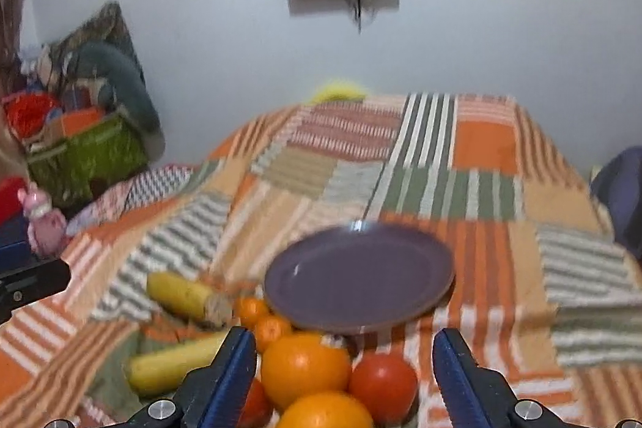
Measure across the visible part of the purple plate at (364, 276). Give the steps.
Actual size ≈ 18.8 cm
Edge pixels: (271, 304), (450, 251)
Size in pixels = √((450 - 271)² + (304 - 251)²) = 187 px
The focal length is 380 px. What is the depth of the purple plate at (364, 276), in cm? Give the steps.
Depth = focal length × actual size / size in pixels = 380 × 18.8 / 187 = 38.2 cm
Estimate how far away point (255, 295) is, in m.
0.387
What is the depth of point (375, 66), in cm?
131.3
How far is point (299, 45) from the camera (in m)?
1.308
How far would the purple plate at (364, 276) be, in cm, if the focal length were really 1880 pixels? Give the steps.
Depth = focal length × actual size / size in pixels = 1880 × 18.8 / 187 = 189.0 cm
